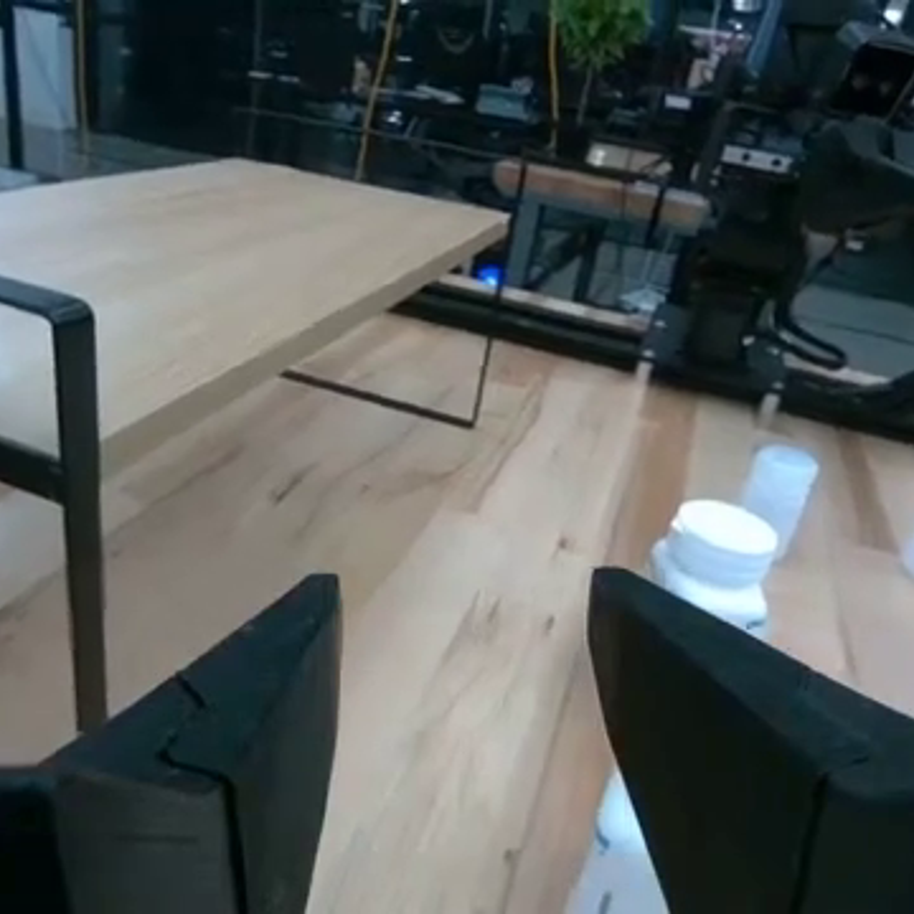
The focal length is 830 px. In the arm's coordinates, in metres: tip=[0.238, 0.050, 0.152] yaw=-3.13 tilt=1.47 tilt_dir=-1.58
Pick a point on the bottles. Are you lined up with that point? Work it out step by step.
Bottles: at (724, 544)
Going straight down, the gripper lands: below the image
Gap right in the image ≈ 0.132 m
Gap up in the image ≈ 0.179 m
Image right, in the arm's axes = (cos(yaw), sin(yaw)) = (cos(-3.13), sin(-3.13)) = (-1.000, -0.012)
Image up, in the arm's axes = (-sin(yaw), cos(yaw)) = (0.012, -1.000)
Move = gap right × image right + gap up × image up = 0.132 × (-1.000, -0.012) + 0.179 × (0.012, -1.000) = (-0.130, -0.181) m
Target = tip + move = (0.238, 0.050) + (-0.130, -0.181) = (0.108, -0.131) m
Distance to move = √((-0.130)² + (-0.181)²) = 0.223 m
Lined up (within 0.02 m)? 0.223 ≥ 0.02, so no
